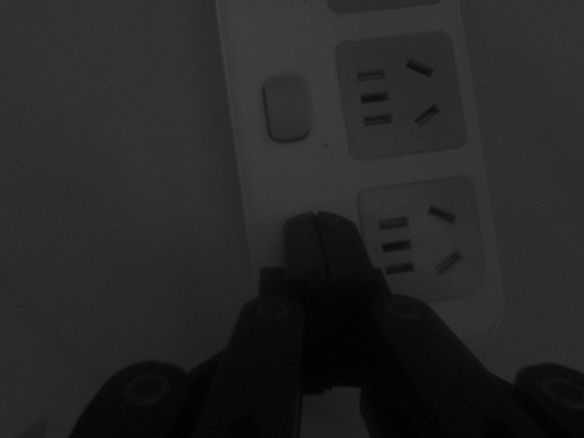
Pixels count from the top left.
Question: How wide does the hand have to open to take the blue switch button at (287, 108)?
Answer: 12 mm.

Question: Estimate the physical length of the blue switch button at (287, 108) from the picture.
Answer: 19 mm.

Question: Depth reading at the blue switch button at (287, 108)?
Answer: 108 mm.

